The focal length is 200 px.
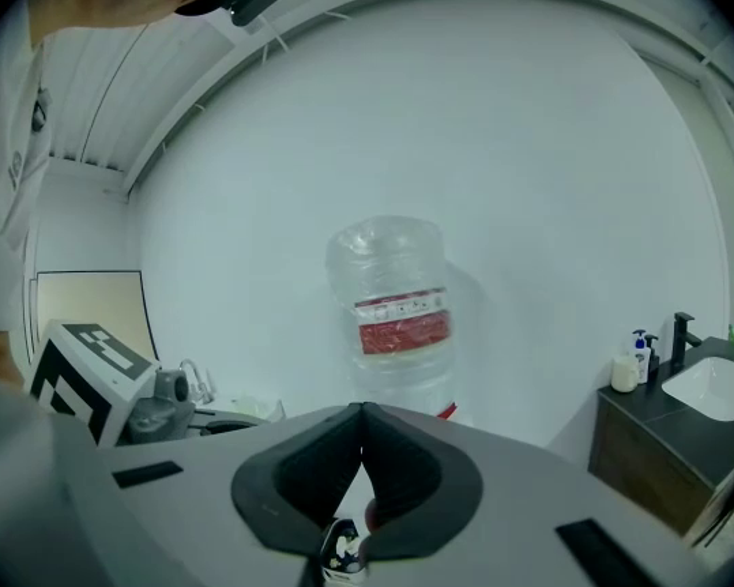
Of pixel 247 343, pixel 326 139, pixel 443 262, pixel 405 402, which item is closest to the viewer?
pixel 405 402

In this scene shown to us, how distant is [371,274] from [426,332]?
144mm

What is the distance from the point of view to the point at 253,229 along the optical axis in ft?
2.477

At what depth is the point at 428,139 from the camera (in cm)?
55.6

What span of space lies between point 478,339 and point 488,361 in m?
0.072

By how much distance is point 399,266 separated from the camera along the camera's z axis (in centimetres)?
36.0

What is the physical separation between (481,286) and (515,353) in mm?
218

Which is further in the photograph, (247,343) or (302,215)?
(247,343)

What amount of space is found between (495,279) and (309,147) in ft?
2.553

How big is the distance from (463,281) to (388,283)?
11.70 inches

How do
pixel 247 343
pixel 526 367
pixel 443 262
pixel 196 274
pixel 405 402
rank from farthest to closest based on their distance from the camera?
pixel 196 274
pixel 247 343
pixel 526 367
pixel 443 262
pixel 405 402

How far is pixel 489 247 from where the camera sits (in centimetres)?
52.2

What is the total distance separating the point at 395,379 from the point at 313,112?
979 mm

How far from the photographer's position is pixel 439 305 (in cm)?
37.5

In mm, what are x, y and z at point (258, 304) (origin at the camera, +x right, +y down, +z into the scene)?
(-432, 41, 757)

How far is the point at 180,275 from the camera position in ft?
3.114

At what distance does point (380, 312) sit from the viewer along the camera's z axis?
13.98 inches

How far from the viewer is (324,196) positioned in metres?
0.659

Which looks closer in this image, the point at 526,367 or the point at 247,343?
the point at 526,367

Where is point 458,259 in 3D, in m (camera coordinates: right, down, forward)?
(0.254, -0.096, 0.547)

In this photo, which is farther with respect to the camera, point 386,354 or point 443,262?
point 443,262

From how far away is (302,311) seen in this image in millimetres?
694

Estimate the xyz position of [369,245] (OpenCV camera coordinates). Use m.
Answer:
(0.005, -0.086, 0.368)
